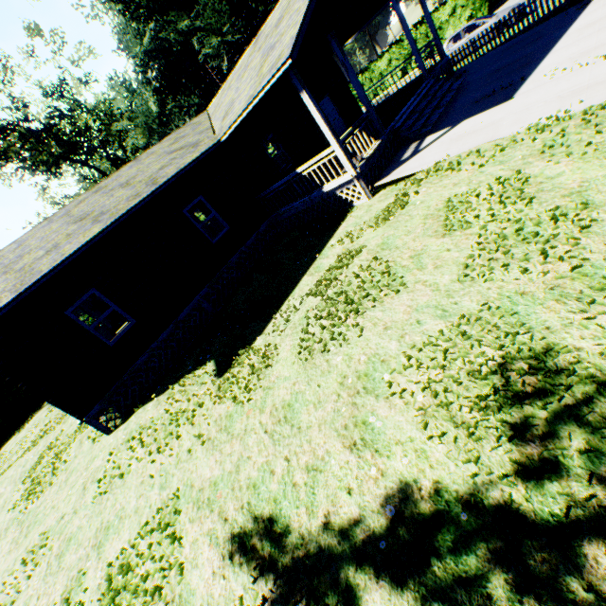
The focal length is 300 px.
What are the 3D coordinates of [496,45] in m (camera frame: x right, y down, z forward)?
(9.78, -12.98, 15.30)

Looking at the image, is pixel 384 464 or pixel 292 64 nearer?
pixel 384 464

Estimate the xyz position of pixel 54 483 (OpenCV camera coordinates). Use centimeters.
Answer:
(-791, 574, 965)

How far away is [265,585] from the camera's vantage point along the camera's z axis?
3.21 meters

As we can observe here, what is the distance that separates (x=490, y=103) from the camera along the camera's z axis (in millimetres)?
9250

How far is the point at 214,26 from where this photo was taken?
145ft

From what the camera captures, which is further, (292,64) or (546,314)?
(292,64)

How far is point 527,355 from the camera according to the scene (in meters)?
3.16

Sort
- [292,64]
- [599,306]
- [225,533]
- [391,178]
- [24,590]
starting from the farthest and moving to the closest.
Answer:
[391,178], [292,64], [24,590], [225,533], [599,306]

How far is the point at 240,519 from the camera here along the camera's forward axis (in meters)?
3.95

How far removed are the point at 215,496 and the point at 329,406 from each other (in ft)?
7.11

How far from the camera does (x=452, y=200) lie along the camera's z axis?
20.4 feet

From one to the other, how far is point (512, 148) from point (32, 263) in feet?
41.2

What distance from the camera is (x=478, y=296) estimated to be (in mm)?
4113

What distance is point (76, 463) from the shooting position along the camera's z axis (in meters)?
9.67

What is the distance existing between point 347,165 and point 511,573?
968cm

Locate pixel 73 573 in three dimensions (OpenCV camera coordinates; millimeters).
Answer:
(-4044, 4761, 5336)

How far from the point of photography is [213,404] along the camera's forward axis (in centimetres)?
646

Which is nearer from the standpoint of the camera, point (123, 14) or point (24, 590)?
point (24, 590)

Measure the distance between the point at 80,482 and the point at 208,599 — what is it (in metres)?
6.73

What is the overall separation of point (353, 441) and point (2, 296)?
30.3 ft

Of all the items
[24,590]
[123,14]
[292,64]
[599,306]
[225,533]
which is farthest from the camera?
[123,14]

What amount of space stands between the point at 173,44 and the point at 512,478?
6770 cm
